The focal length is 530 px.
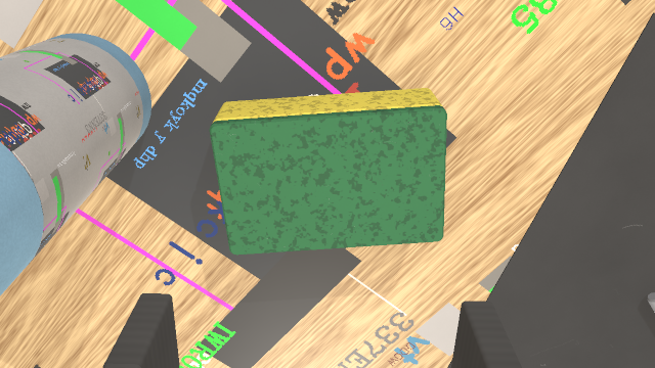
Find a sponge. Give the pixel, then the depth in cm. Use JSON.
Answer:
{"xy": [332, 171], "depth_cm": 25.7}

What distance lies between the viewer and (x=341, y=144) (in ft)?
0.824

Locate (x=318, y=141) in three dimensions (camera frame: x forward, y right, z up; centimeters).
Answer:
(25.0, -0.4, 2.0)

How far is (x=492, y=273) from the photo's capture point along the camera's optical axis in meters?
0.330

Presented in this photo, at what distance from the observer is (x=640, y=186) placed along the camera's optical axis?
305mm

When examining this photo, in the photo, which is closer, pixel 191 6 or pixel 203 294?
pixel 191 6

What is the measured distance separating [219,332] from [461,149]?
19.2 centimetres

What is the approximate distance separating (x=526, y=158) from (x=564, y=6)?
81mm

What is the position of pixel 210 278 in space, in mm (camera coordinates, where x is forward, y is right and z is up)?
(328, -72, -58)

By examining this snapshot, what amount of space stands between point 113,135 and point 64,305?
16.2 centimetres

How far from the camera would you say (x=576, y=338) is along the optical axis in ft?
1.155

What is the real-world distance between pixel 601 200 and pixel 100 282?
0.303m

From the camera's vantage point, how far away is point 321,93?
11.03 inches

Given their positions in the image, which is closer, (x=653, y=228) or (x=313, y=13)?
(x=313, y=13)

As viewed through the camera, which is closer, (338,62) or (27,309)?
(338,62)

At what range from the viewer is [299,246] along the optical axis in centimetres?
27.5

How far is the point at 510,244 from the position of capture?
321 mm

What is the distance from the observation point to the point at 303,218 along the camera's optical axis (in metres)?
0.268
